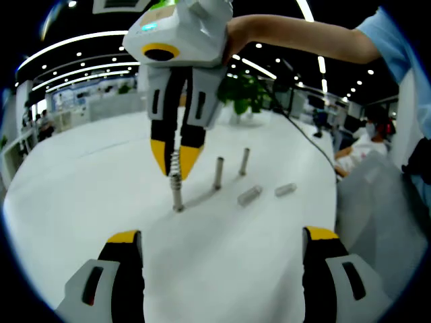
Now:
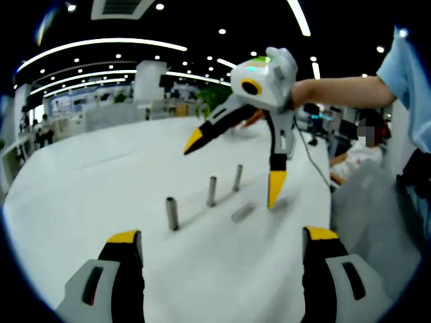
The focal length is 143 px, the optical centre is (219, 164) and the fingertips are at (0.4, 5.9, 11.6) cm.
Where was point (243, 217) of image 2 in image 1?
[249, 201]
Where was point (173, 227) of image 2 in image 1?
[177, 207]
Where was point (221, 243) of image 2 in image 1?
[226, 226]
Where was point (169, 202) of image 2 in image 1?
[174, 180]
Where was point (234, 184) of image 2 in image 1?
[240, 168]
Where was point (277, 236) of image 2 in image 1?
[284, 223]
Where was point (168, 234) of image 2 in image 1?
[171, 215]
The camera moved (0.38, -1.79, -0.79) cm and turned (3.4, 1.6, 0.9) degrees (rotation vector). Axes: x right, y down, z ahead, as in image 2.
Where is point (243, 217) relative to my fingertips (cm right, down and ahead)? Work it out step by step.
In image 1: (249, 201)
Lens distortion: small
Corrected for the turn = (249, 201) rotated by (-3.4, -1.6, -0.9) degrees = (246, 210)
Parallax in y = 210 - 217 = -7 px, too small to triangulate
Depth ~ 23.5 cm
Right of the camera ~ 4.1 cm
Down from the camera ~ 9.1 cm
From the fingertips = (right, down, depth) - fingertips = (4.1, 9.1, 23.5) - (0.4, 5.9, 11.6) = (3.7, 3.2, 11.9) cm
Would closing now pinch that exact spot? no
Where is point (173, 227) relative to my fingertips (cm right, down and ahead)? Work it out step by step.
In image 1: (177, 207)
Lens distortion: too large to triangulate
Depth ~ 18.8 cm
Right of the camera ~ -6.8 cm
Down from the camera ~ 9.2 cm
From the fingertips = (right, down, depth) - fingertips = (-6.8, 9.2, 18.8) - (0.4, 5.9, 11.6) = (-7.2, 3.3, 7.2) cm
Would closing now pinch that exact spot? no
